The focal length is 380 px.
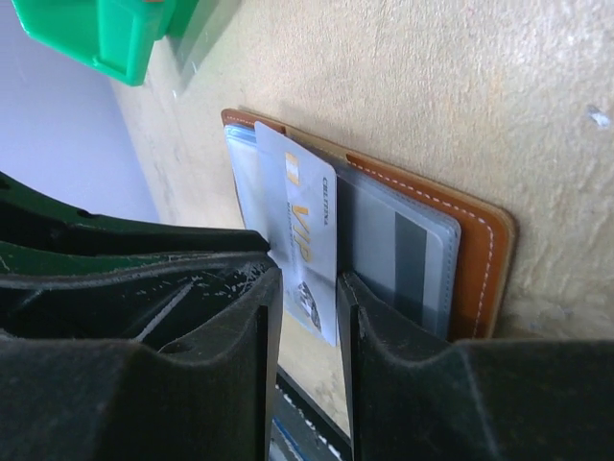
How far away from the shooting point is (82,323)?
142 mm

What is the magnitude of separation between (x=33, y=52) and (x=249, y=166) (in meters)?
0.640

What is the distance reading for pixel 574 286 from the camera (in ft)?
0.250

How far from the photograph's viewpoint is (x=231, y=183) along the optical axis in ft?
0.816

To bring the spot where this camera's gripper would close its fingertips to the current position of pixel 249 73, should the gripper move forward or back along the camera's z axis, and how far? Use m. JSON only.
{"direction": "forward", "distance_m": 0.019}

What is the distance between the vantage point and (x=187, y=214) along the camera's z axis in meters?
0.429

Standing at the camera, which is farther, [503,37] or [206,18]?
[206,18]

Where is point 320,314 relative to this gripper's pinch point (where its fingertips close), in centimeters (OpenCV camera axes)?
(0.4, 1.8, 1.0)

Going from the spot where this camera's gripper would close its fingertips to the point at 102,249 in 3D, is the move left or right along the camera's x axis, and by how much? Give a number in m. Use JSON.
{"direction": "left", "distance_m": 0.089}

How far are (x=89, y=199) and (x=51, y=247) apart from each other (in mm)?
576

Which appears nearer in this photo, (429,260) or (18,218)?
(429,260)

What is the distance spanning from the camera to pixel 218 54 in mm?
191

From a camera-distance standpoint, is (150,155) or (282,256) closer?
(282,256)

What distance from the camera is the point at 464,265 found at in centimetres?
9.4

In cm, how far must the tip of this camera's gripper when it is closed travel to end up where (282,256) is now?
2.8

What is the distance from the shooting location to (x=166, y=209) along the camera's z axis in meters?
0.573

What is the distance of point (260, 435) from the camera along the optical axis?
0.272 ft

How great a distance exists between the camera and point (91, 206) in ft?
2.146

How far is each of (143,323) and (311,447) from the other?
209 millimetres

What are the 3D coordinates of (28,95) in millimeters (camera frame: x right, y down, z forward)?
(-452, -222, 589)

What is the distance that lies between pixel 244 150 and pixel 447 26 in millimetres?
106

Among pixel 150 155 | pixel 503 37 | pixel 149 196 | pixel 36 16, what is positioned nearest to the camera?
pixel 503 37

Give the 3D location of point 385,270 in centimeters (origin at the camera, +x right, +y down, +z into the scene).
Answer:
(2.3, 1.1, 11.8)

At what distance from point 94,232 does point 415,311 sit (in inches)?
5.20

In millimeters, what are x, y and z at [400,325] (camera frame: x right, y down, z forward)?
(21, 21, 89)

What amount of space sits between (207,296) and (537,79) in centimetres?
13.3

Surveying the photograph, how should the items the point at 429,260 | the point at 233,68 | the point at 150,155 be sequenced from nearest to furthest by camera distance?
the point at 429,260
the point at 233,68
the point at 150,155
